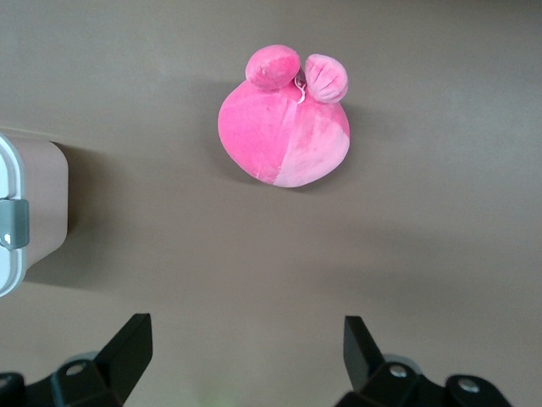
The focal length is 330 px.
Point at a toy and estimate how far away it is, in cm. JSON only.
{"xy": [284, 131], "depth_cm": 38.9}
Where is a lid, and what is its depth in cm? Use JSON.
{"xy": [13, 205], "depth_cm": 40.9}
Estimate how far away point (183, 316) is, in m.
0.607
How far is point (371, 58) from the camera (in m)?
0.505
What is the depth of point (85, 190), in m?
0.562
